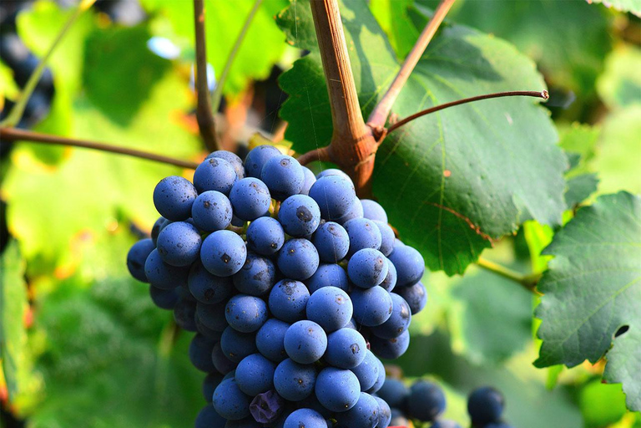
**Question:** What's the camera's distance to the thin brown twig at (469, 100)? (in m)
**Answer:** 0.326 m.

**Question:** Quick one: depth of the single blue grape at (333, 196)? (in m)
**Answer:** Approximately 0.305 m.

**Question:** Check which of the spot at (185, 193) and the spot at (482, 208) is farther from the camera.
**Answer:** The farther one is the spot at (482, 208).

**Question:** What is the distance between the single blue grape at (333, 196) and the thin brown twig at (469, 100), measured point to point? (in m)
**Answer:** 0.060 m or so.

